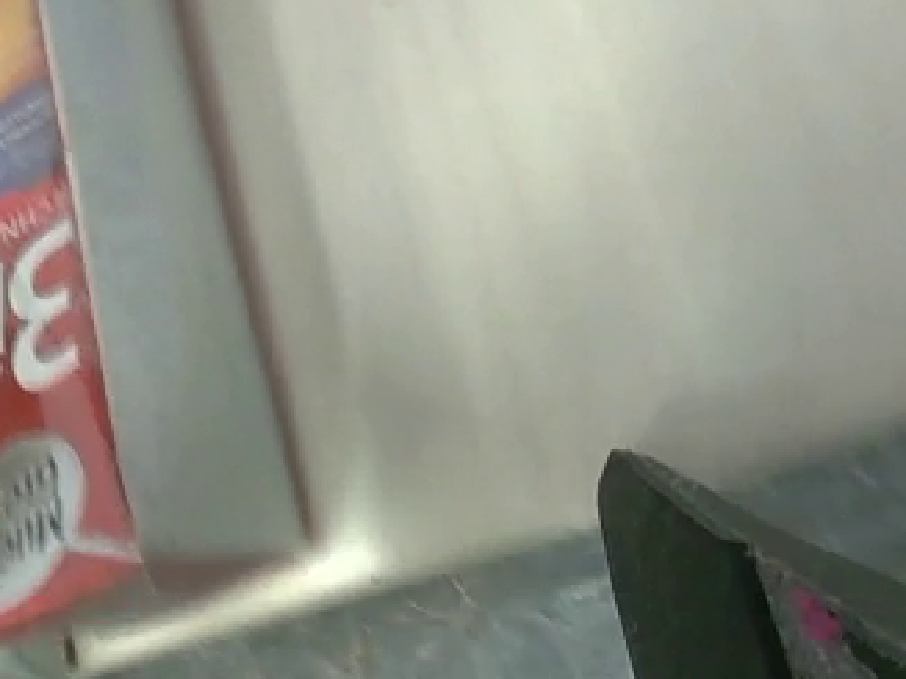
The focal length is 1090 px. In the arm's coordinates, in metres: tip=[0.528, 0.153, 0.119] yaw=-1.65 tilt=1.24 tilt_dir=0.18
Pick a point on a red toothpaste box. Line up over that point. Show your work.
Red toothpaste box: pixel (34, 192)
Going straight down, the gripper lands at: (427, 507)
Offset right in the picture ≈ -0.053 m
Offset up in the picture ≈ 0.055 m
Picture right, in the arm's axes = (cos(yaw), sin(yaw)) = (cos(-1.65), sin(-1.65)) = (-0.079, -0.997)
Picture up, in the arm's axes = (-sin(yaw), cos(yaw)) = (0.997, -0.079)
Move = offset right × picture right + offset up × picture up = -0.053 × (-0.079, -0.997) + 0.055 × (0.997, -0.079) = (0.059, 0.048) m
Target = tip + move = (0.528, 0.153) + (0.059, 0.048) = (0.587, 0.201) m
Length of the move = √(0.059² + 0.048²) = 0.076 m
Lined up before the move (within 0.02 m)? 0.076 ≥ 0.02, so no
